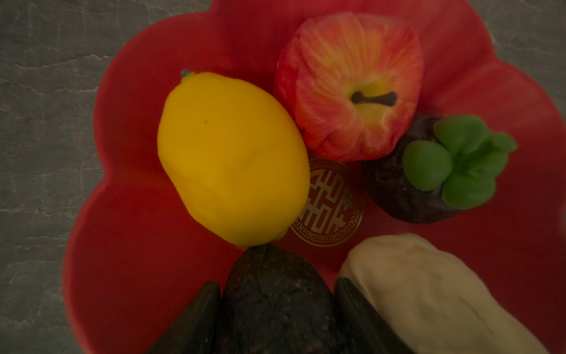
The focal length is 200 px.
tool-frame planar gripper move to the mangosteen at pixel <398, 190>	right 0.067 m, then up 0.033 m
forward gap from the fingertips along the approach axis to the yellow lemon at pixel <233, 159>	0.014 m
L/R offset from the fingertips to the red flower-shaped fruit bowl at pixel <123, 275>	left 0.068 m
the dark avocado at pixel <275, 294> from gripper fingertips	0.024 m
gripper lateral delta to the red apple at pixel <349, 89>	right 0.030 m
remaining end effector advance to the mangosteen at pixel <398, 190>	0.029 m
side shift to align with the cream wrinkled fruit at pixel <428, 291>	right 0.064 m
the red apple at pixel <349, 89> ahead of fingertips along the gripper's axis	0.023 m
